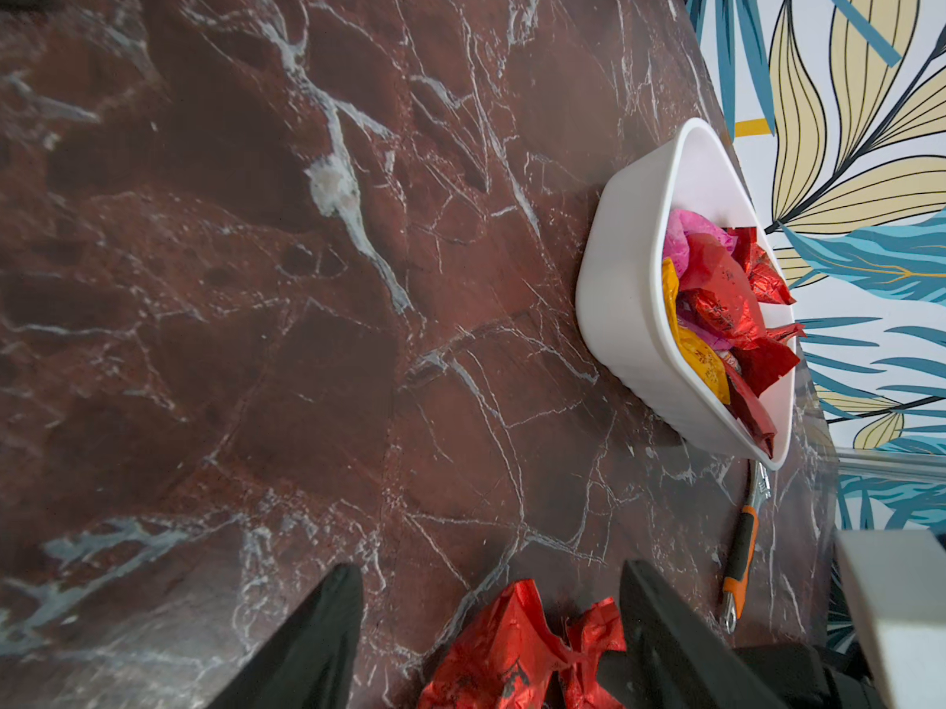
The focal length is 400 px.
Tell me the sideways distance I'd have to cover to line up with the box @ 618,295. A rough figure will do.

3 in right.

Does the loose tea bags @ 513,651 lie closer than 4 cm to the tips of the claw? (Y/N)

N.

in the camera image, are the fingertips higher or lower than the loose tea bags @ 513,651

Higher.

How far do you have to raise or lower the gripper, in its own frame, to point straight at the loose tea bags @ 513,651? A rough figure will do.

3 in down.

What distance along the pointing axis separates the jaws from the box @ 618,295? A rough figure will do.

6 in.

